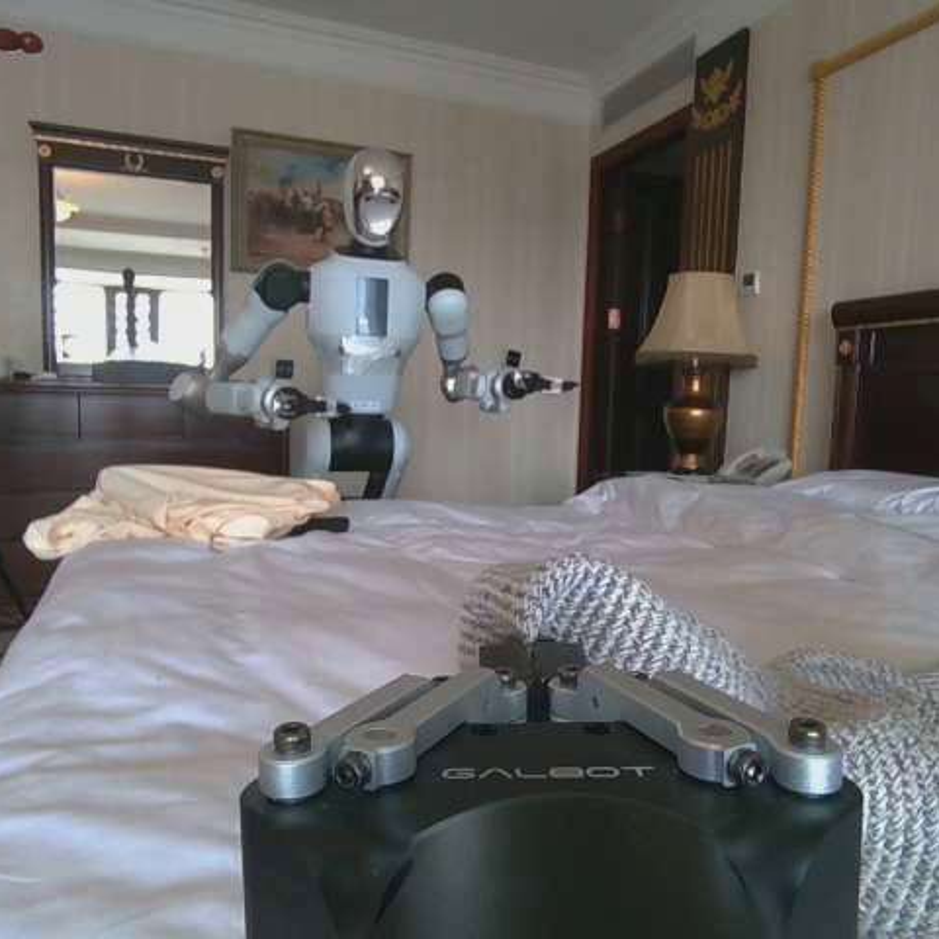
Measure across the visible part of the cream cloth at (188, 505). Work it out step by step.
True size ≈ 47.0 cm
Edge pixels: (60, 513), (339, 497)
Size in the image = √((339 − 60)² + (513 − 497)²) = 279 px
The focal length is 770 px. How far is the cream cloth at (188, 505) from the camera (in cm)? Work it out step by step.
Depth = focal length × true size / size in the image = 770 × 47.0 / 279 = 129.7 cm
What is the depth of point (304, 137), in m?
3.43
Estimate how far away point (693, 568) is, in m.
1.11
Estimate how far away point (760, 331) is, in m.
2.81
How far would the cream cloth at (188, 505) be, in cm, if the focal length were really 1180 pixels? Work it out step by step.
Depth = focal length × true size / size in the image = 1180 × 47.0 / 279 = 198.8 cm
